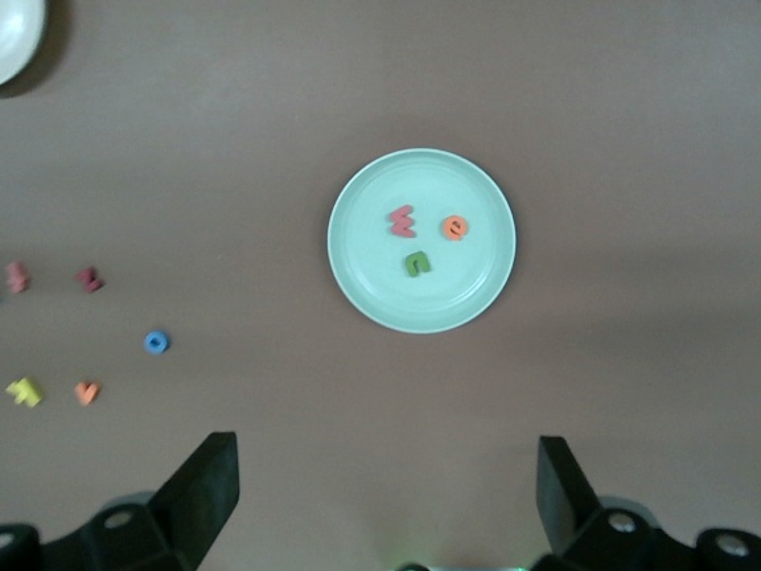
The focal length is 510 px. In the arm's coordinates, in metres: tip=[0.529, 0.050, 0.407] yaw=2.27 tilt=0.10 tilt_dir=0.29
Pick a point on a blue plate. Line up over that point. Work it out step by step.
Blue plate: at (441, 185)
Where the gripper would land: (426, 240)
Offset right in the picture: about 0.017 m
Offset up in the picture: about 0.059 m
Picture right, in the arm's axes = (cos(yaw), sin(yaw)) = (cos(2.27), sin(2.27)) = (-0.644, 0.765)
Picture up, in the arm's axes = (-sin(yaw), cos(yaw)) = (-0.765, -0.644)
Move = offset right * picture right + offset up * picture up = 0.017 * (-0.644, 0.765) + 0.059 * (-0.765, -0.644) = (-0.056, -0.025) m
Target = tip + move = (0.529, 0.050) + (-0.056, -0.025) = (0.473, 0.025) m
Distance to move = sqrt((-0.056)^2 + (-0.025)^2) = 0.061 m
Lined up before moving (within 0.02 m)? 0.061 >= 0.02, so no
